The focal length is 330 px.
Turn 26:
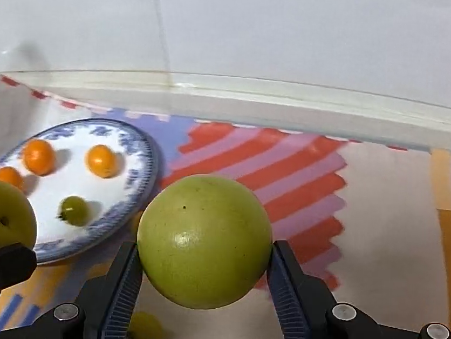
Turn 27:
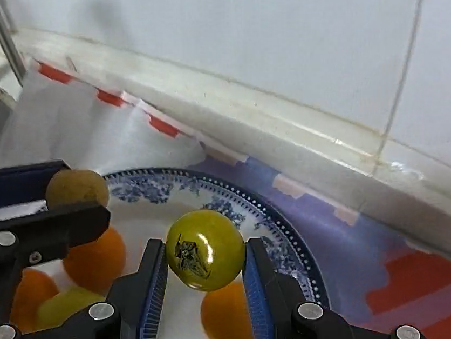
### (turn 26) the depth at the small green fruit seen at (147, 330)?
Its depth is about 7.4 in.

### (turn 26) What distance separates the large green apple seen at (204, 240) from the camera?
Looks like 3.8 in.

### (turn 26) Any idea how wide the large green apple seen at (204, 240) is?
It measures about 1.8 in.

